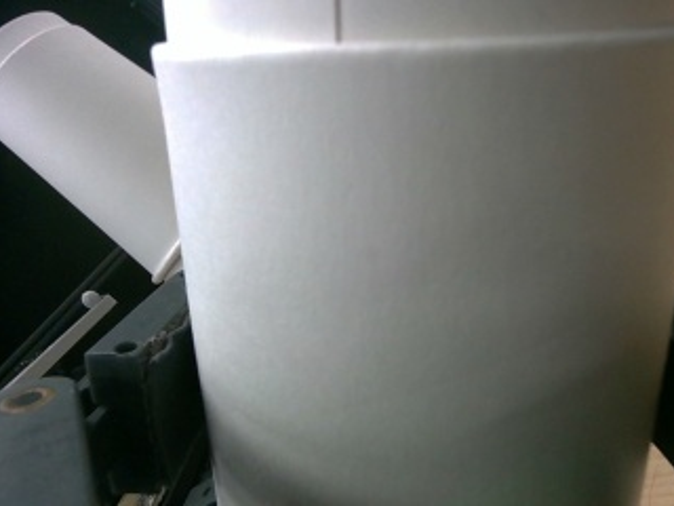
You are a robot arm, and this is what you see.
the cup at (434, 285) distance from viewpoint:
5 centimeters
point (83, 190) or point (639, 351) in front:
point (639, 351)
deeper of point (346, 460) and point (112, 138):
point (112, 138)
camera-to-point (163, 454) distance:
7 centimeters
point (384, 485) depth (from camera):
6 centimeters
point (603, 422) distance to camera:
6 centimeters
